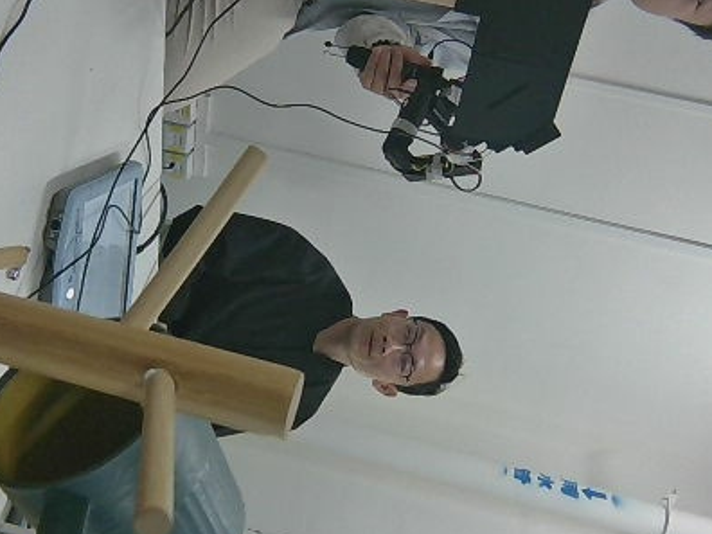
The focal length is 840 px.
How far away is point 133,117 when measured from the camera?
1.145 metres

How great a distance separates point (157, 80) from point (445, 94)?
0.420 metres

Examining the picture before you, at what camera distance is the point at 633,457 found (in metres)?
2.966

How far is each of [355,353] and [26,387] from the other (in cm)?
164.9

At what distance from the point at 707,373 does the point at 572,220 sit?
68.7 cm

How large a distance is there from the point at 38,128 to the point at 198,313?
1.004 meters

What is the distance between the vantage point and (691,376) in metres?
2.763

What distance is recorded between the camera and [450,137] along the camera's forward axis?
1.132 metres

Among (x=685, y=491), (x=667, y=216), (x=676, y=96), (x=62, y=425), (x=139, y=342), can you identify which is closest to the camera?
(x=139, y=342)

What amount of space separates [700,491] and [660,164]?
1238 mm

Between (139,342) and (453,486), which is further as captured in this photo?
(453,486)

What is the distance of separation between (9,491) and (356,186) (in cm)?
242.5

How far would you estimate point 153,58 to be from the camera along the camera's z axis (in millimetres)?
1164

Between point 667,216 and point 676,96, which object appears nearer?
point 676,96

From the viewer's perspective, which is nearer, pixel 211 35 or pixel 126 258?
pixel 126 258

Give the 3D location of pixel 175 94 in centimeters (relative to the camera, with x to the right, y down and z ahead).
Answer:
(-29.1, -27.8, 133.5)

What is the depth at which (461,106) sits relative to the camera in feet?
3.502

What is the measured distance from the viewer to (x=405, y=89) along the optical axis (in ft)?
4.298

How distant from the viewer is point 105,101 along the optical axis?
103.7cm

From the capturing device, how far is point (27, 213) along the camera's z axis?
2.942 ft

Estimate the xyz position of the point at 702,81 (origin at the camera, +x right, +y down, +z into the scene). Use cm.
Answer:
(92.7, -49.7, 230.7)

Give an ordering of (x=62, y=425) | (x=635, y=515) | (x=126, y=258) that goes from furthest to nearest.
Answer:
1. (x=635, y=515)
2. (x=126, y=258)
3. (x=62, y=425)

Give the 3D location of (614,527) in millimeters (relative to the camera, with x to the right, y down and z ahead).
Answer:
(824, 835, 2723)
